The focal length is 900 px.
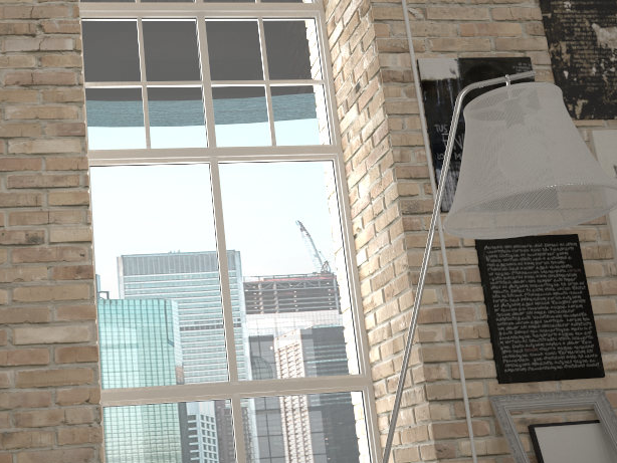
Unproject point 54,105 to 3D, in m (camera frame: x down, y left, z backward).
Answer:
(-0.57, 1.15, -3.98)

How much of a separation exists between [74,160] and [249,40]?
1590 mm

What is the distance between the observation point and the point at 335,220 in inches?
194

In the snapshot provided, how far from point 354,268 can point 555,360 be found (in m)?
1.12

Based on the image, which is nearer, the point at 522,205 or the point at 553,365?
the point at 522,205

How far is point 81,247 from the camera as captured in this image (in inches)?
150

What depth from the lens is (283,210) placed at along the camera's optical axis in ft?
16.0

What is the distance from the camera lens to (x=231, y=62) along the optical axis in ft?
16.6

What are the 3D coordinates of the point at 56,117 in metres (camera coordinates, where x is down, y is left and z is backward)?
(-0.52, 1.13, -3.96)

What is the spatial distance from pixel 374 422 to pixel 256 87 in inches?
75.9

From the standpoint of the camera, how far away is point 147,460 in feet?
14.1

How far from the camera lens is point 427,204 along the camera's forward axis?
4.32m

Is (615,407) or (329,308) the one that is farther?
(329,308)

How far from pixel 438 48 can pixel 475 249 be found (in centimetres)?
103

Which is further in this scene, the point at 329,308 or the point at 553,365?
the point at 329,308

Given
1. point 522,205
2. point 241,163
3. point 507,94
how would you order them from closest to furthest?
point 507,94
point 522,205
point 241,163

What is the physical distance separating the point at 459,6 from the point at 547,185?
2.68 meters

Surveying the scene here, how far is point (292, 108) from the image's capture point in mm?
5071

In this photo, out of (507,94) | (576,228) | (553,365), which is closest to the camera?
(507,94)

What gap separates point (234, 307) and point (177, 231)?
503 mm

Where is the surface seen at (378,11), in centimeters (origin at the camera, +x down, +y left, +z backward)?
(-108, -33, -456)

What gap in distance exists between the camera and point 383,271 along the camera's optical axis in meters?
4.50

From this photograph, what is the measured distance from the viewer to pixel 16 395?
140 inches
